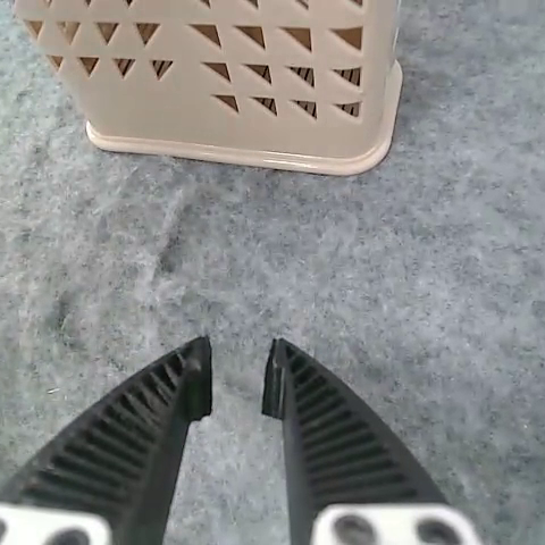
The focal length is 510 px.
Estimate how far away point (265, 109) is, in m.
0.196
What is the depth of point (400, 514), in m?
0.078
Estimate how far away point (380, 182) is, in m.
0.207
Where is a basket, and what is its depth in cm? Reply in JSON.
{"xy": [214, 80], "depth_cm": 19.0}
